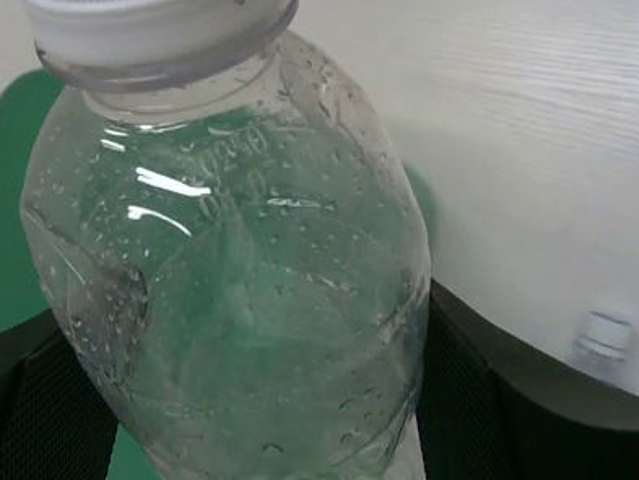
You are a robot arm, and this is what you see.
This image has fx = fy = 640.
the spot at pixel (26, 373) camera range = 3.5 inches
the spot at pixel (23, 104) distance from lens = 13.4 inches
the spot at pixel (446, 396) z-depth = 4.2 inches
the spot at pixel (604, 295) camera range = 17.6 inches
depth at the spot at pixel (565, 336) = 18.1 inches
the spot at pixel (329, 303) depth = 3.8 inches
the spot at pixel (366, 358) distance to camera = 4.0 inches
